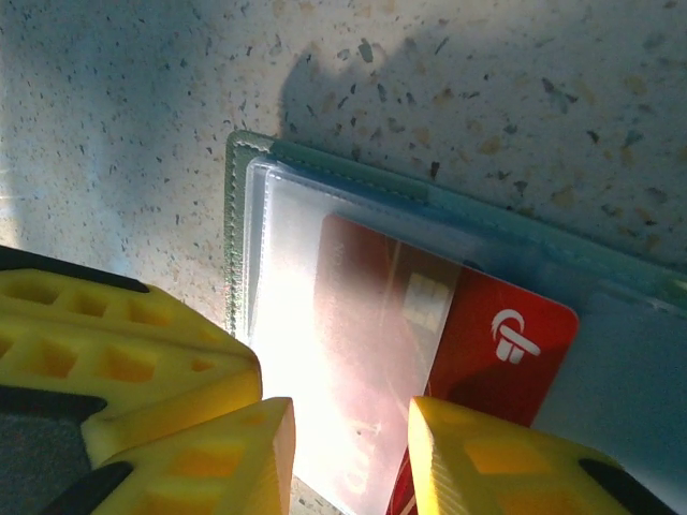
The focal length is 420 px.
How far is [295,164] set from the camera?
4.29 inches

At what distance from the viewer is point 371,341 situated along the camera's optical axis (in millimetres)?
104

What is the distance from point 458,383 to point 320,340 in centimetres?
4.2

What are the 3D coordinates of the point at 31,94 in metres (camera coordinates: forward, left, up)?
(0.203, 0.153, 0.082)

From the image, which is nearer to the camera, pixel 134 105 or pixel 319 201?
pixel 319 201

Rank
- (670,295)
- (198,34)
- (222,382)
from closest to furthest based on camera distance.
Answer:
(670,295), (222,382), (198,34)

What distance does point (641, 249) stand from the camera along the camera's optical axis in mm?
70

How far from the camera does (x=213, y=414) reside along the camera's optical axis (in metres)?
0.086

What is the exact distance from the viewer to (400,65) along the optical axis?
0.281ft

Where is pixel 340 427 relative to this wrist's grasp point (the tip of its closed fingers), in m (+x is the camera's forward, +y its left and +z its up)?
(0.028, 0.003, -0.013)

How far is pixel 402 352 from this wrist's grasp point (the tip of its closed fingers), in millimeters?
19

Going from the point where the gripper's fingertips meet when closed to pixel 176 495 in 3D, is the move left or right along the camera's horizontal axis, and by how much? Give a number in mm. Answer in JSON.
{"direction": "left", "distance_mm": 25}

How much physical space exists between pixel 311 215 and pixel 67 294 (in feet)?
0.193

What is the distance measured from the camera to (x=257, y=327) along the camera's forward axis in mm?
135

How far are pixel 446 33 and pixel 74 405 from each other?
0.301 ft

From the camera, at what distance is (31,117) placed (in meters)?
0.211

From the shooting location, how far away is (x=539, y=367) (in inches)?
3.00

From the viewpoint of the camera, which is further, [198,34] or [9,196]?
[9,196]

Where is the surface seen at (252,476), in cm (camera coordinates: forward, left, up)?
(6.0, 1.3, -3.1)

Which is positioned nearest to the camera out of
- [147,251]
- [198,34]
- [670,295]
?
[670,295]

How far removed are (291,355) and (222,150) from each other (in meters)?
0.066

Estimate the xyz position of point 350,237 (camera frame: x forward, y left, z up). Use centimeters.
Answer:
(10.1, -0.1, 0.6)

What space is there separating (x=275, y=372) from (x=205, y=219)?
5.7 centimetres

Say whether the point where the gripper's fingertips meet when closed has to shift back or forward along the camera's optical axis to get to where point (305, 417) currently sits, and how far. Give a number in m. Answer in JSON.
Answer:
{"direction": "forward", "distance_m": 0.037}

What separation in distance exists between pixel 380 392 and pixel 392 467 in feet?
0.073

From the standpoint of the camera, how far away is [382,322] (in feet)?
0.329

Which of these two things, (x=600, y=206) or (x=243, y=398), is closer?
(x=600, y=206)
